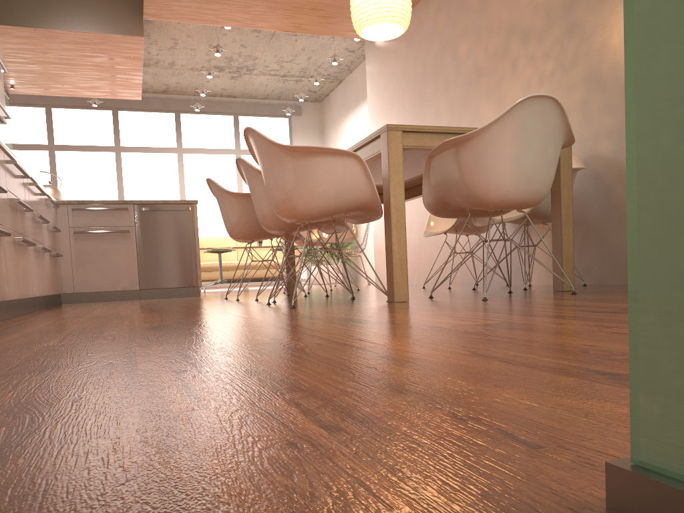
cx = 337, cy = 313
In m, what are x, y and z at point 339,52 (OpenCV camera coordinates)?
(0.03, -3.83, 8.65)

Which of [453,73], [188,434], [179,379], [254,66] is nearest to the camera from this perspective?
[188,434]

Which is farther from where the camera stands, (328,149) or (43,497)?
(328,149)

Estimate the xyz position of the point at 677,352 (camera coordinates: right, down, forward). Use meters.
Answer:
(0.17, 0.02, 0.29)

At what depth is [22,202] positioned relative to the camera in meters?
3.20

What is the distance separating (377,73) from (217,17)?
6.33 feet

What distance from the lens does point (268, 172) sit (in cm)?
280

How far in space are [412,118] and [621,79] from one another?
2.82m

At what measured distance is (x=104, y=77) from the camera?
7.01m

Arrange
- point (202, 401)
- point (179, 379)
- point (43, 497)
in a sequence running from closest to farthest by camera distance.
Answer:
point (43, 497)
point (202, 401)
point (179, 379)

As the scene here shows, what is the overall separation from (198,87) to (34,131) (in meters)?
2.73

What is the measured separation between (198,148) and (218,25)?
444 cm

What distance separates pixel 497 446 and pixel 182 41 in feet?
28.6

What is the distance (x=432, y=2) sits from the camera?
5.59 m

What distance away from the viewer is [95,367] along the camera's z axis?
1.01m

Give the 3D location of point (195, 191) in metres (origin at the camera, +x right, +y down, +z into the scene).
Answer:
(-2.52, -2.17, 10.43)

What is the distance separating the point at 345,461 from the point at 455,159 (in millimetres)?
2440

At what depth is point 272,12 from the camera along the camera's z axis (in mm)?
5902

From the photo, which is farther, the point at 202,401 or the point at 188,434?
the point at 202,401

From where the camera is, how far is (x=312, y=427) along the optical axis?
0.55 m

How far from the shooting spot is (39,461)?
0.48m

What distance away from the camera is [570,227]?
3.02 m

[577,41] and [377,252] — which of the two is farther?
[377,252]
